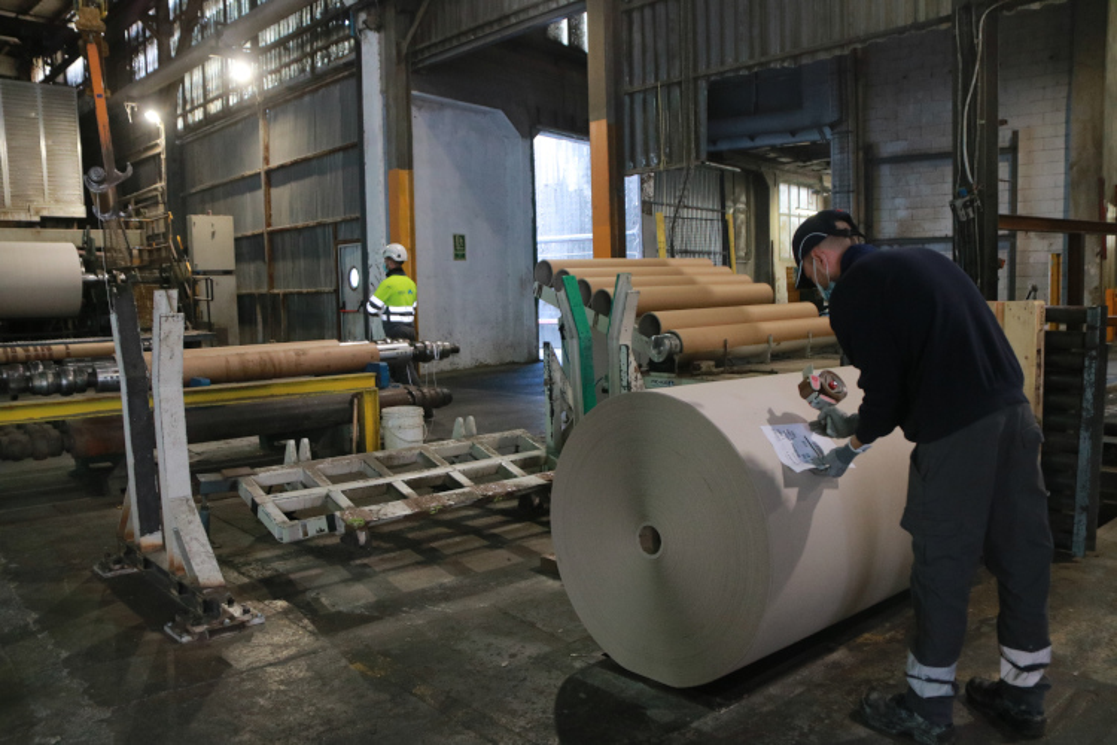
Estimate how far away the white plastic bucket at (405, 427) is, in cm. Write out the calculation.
Edge pixels: (380, 427), (425, 427)
Actual span ≈ 30.3 cm
Span in pixels = 425 − 380 = 45 px
Focal length ≈ 850 px
Depth = focal length × actual span / span in pixels = 850 × 30.3 / 45 = 572.3 cm
